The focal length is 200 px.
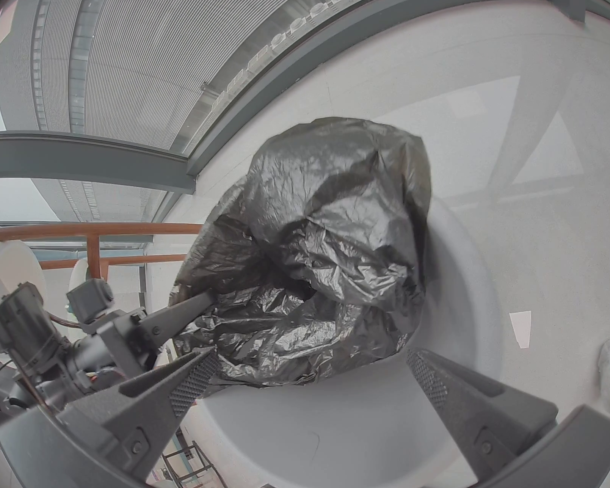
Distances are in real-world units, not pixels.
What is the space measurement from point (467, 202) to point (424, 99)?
0.190m

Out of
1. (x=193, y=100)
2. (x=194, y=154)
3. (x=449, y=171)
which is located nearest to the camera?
(x=449, y=171)

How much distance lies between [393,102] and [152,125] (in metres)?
0.841

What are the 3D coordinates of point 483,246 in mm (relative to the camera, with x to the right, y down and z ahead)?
(243, 0, 210)

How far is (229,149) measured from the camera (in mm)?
680

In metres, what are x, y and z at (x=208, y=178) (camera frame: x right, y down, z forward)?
(-0.413, -0.281, 0.778)

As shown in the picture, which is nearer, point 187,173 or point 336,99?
point 336,99

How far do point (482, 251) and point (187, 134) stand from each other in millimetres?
1015

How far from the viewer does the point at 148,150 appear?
69.2cm

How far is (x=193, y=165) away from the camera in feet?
2.591

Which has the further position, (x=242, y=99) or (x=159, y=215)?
(x=159, y=215)

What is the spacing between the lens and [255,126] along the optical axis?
578 millimetres

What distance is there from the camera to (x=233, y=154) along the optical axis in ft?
2.141

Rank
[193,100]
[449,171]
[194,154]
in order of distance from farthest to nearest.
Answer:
1. [194,154]
2. [193,100]
3. [449,171]

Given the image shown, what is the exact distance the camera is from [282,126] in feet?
1.593

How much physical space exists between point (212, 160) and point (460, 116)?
0.854 meters

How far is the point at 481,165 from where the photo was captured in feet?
0.688

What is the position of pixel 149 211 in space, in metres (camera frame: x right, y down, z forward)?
(-1.284, -0.287, 1.375)

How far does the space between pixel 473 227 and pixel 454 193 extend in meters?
0.056

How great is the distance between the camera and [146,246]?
2.129 metres

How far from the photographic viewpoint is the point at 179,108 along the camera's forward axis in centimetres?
56.8

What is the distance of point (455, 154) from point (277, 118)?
0.459 meters

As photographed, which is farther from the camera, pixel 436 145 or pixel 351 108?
pixel 351 108
